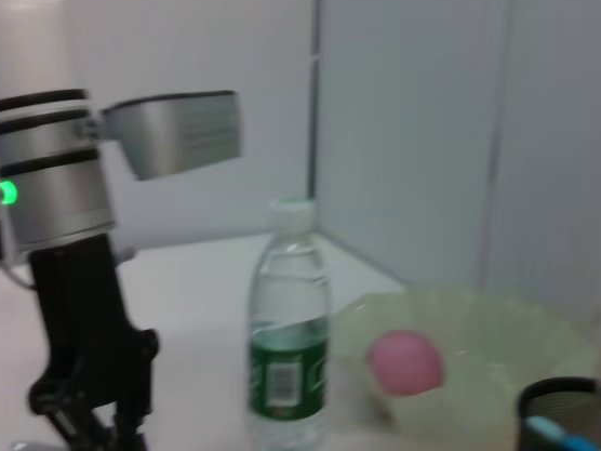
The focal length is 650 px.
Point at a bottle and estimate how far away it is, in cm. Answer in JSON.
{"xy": [291, 291], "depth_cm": 44.7}
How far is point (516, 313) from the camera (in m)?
0.605
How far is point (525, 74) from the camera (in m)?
0.594
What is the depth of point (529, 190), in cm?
60.2
